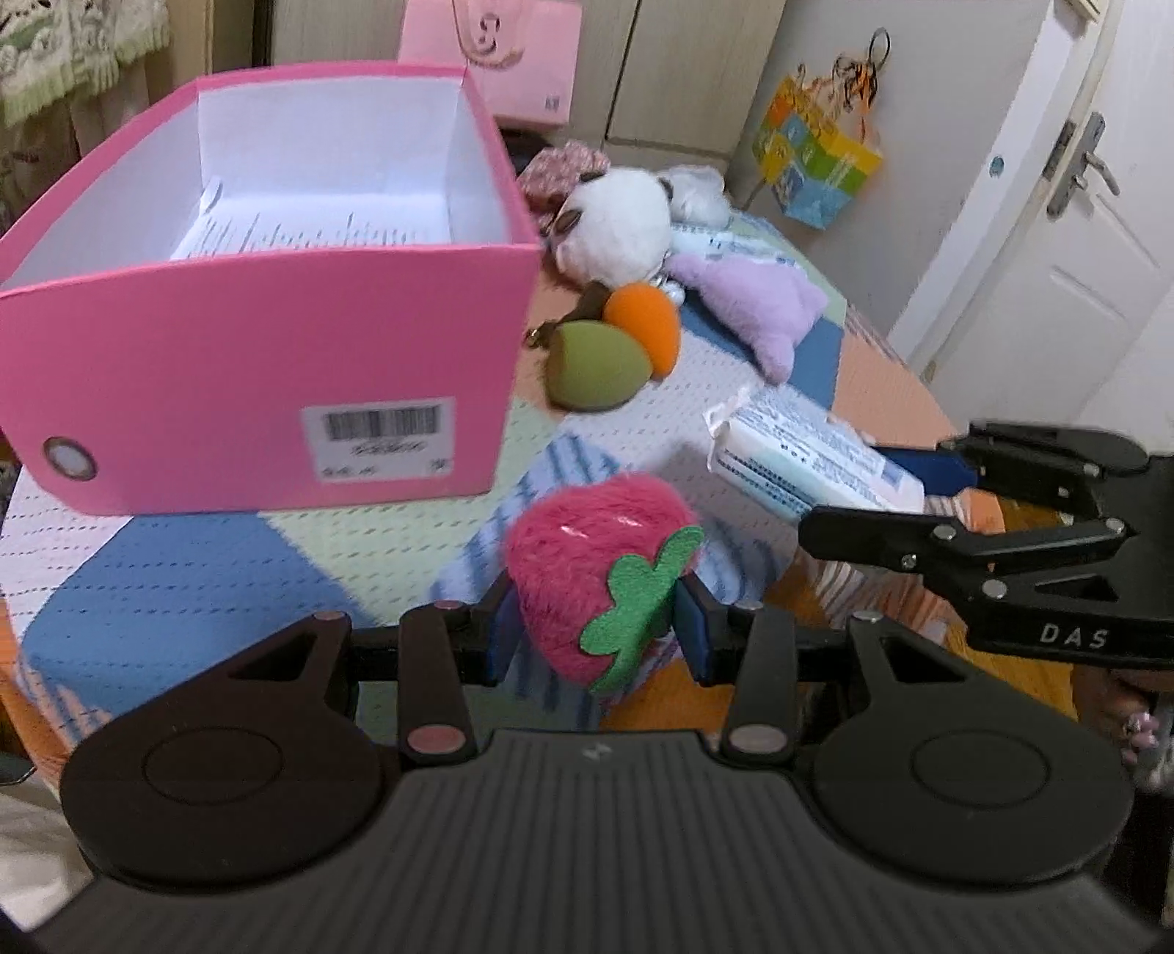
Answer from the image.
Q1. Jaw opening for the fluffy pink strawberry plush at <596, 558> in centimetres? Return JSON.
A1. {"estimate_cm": 4.9}

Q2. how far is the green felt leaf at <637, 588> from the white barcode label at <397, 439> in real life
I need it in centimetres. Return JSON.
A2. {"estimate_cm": 9.3}

